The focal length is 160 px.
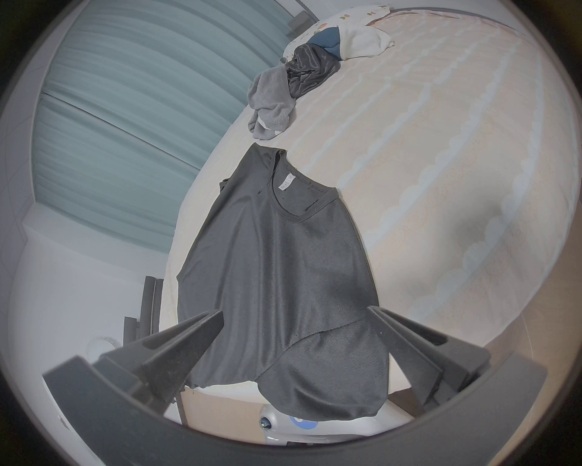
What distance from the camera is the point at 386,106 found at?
166 millimetres

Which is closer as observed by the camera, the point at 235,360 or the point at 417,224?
the point at 417,224

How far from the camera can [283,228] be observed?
222 millimetres

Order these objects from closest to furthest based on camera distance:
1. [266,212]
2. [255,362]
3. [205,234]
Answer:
[255,362]
[266,212]
[205,234]

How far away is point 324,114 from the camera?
0.255m

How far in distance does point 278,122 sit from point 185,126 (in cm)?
140.8

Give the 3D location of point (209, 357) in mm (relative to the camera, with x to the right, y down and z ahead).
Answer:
(-166, 253, 246)

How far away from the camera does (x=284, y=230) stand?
0.220 m

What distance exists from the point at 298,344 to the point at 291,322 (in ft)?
0.080

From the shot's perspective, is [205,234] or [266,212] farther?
[205,234]

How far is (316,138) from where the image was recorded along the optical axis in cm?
24.6

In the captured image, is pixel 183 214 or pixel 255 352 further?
pixel 183 214

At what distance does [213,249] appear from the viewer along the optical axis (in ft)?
1.213

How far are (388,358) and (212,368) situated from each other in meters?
0.314

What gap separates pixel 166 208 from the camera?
164.2 centimetres

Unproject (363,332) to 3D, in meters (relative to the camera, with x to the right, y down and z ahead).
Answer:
(0.061, 0.082, 0.110)

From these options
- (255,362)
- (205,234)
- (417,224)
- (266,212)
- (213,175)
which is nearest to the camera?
(417,224)

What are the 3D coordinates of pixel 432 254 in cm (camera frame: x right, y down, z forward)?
(11.3, 1.8, 9.9)

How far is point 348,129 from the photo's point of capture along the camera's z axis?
20.3 cm

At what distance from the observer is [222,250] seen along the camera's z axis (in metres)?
0.332

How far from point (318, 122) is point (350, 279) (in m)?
0.284

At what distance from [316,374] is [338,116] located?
358 mm

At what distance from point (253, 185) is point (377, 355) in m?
0.333
